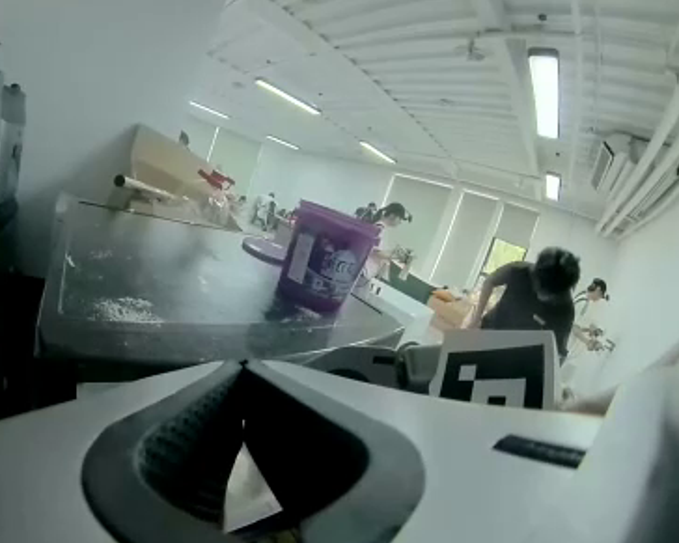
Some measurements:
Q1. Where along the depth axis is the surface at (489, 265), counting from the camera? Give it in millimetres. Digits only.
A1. 5287

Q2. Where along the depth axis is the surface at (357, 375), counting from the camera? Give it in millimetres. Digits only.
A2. 211

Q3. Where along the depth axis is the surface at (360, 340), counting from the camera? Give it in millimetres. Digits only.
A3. 453

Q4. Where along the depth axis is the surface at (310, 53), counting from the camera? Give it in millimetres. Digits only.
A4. 2373

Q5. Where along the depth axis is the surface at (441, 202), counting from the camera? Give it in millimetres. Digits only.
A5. 5529

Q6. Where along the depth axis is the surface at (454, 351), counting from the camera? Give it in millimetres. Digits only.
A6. 165

